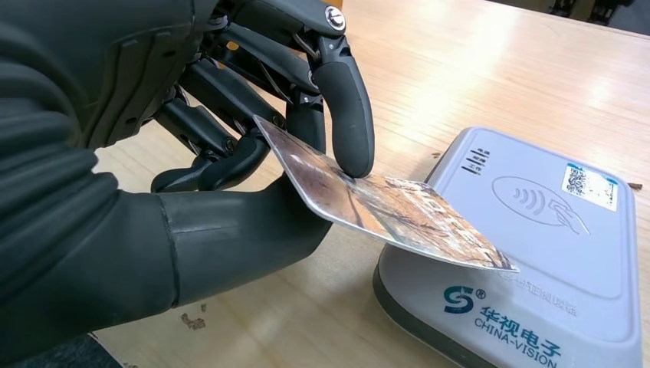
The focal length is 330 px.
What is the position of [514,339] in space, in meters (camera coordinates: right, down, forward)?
(0.058, 0.046, 0.100)

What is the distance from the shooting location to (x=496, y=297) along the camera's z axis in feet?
0.356

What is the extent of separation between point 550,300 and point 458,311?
32mm

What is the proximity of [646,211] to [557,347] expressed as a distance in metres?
0.143

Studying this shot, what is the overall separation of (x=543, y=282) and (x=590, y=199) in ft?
0.192

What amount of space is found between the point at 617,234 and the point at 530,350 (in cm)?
7.1

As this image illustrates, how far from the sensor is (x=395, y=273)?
0.118m

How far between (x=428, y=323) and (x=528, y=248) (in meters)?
0.050

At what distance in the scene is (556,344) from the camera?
9.9cm

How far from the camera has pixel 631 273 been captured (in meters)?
0.118

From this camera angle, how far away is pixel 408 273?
0.116m

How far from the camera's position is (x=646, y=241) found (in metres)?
0.169

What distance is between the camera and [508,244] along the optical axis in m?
0.124

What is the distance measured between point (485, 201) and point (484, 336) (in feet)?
0.190

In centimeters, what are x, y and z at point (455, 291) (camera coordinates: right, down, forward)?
(4.4, 3.5, 11.0)

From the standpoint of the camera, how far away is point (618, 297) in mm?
111

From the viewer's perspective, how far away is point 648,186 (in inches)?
7.85

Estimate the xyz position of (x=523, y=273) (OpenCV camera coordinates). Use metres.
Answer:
(0.069, 0.030, 0.115)
